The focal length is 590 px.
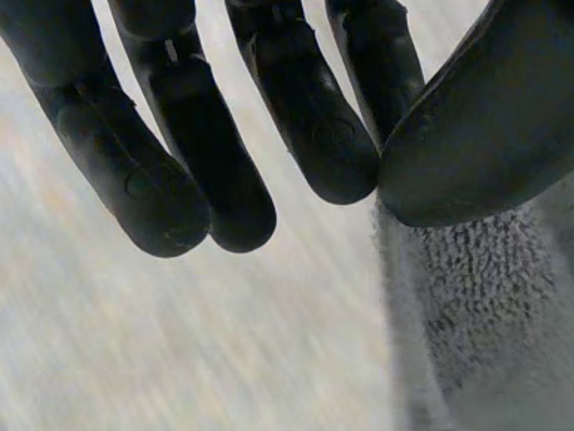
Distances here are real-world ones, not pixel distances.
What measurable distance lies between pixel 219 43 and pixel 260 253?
0.22 metres

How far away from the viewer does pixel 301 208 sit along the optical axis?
593 millimetres

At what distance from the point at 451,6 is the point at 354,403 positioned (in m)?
0.44

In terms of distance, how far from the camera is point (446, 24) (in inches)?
25.02

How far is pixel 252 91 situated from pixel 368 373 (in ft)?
1.01

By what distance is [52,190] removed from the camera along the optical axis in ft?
1.90

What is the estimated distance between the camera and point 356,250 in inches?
23.31

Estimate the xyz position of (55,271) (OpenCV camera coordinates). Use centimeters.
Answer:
(-21.8, 5.4, 56.7)

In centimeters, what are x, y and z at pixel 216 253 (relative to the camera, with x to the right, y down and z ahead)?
(-6.8, 3.8, 58.0)

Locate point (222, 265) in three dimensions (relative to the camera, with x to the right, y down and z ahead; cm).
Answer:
(-6.3, 5.0, 57.9)

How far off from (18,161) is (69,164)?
0.05 metres

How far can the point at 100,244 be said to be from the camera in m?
0.57

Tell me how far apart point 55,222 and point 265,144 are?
21.4cm

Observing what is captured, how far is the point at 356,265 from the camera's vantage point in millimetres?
590

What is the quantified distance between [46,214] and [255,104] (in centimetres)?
22.7

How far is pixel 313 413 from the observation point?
0.56 m

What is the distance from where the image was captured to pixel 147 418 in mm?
553

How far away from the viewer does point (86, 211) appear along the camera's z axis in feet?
1.89
